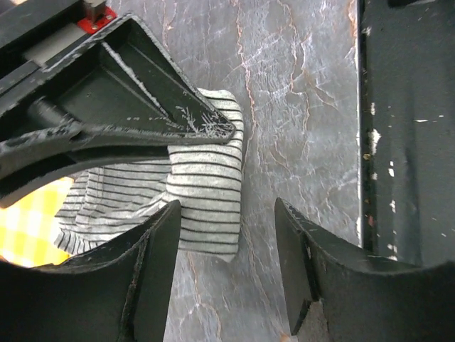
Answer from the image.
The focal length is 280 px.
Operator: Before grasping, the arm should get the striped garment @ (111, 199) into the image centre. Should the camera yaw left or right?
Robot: left
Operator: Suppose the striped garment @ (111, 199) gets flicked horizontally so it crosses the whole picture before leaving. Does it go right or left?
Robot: right
